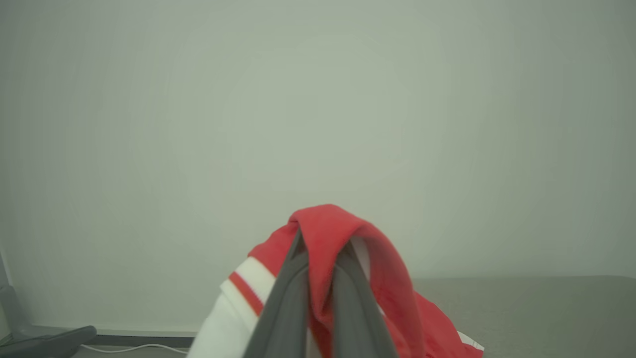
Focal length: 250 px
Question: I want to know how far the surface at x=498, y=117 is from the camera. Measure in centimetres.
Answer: 72.3 centimetres

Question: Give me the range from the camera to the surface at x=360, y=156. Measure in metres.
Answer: 0.731 metres

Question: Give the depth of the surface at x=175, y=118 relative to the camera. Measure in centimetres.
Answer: 69.2 centimetres

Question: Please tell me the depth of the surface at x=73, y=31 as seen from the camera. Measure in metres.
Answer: 0.636 metres

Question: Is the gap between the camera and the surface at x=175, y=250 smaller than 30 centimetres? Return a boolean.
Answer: False

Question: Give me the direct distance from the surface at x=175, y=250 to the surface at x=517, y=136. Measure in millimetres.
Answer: 1110 millimetres

